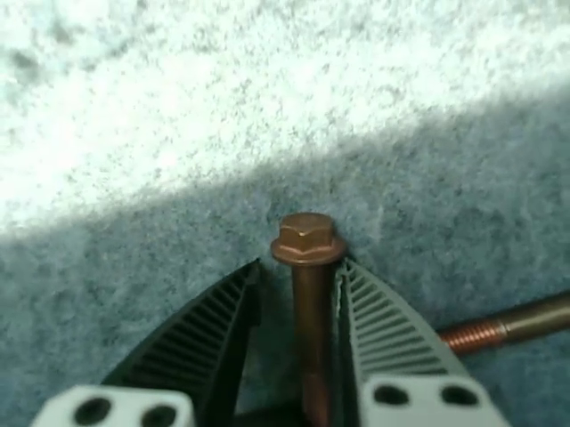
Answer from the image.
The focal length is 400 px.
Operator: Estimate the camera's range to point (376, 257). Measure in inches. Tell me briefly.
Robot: Point (376, 257) sits 4.8 inches from the camera.
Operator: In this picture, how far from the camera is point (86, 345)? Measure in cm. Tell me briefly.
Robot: In camera coordinates, point (86, 345) has a depth of 13.0 centimeters.
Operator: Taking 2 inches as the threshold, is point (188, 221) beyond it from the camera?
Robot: yes
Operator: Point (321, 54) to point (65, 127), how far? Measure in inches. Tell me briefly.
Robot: Taking depth into account, point (321, 54) and point (65, 127) are 3.0 inches apart.
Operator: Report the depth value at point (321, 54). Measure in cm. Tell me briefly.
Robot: The distance between the lens and point (321, 54) is 10.9 centimeters.
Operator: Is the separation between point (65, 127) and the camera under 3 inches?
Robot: no
